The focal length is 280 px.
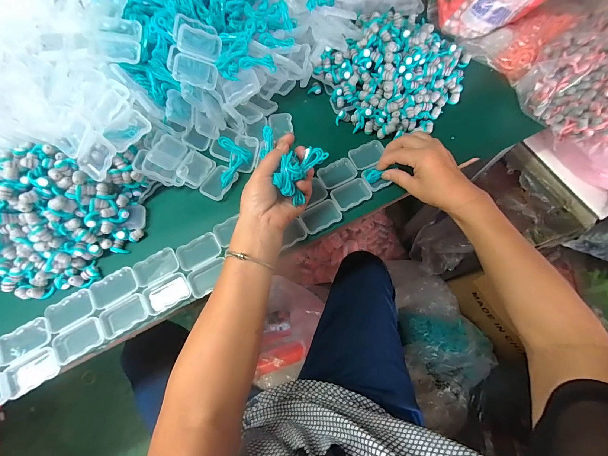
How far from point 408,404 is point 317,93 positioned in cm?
53.4

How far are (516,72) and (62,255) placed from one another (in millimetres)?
764

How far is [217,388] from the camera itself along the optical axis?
0.261m

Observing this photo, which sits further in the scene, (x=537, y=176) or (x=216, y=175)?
(x=537, y=176)

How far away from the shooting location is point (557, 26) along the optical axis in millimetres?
505

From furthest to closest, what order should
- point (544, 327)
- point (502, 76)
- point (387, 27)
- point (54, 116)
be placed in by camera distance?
point (502, 76) → point (387, 27) → point (54, 116) → point (544, 327)

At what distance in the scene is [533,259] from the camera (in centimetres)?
30.8

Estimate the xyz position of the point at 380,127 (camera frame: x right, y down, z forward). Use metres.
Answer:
(0.121, -0.159, 0.442)

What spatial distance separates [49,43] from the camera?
38.6 cm

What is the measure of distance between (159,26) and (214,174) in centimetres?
20.9

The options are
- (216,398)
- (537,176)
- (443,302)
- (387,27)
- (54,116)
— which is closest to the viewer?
(216,398)

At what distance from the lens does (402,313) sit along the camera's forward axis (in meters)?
1.013

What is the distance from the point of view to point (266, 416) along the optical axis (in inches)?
15.14

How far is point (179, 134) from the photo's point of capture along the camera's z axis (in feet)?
1.364

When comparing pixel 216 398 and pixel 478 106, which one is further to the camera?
pixel 478 106

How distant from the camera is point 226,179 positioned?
40.8 centimetres

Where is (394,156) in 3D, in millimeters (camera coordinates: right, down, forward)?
(123, -97, 379)

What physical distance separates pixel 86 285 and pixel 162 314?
11.0cm

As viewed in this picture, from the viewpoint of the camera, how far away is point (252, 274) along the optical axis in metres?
0.300

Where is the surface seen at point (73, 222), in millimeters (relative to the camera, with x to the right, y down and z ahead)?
(-291, -7, 359)

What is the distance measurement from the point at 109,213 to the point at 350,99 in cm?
38.8

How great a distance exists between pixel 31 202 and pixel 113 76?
0.597ft

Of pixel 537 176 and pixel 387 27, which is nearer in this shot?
pixel 387 27
